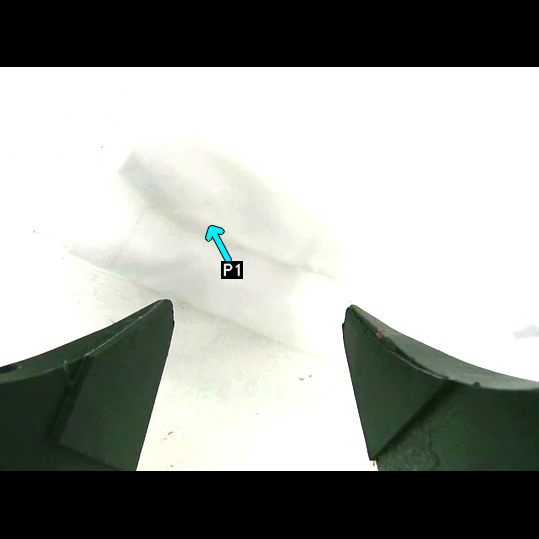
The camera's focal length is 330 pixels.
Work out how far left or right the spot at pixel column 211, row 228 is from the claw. 26 mm to the left
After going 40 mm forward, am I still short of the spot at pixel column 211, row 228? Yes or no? yes
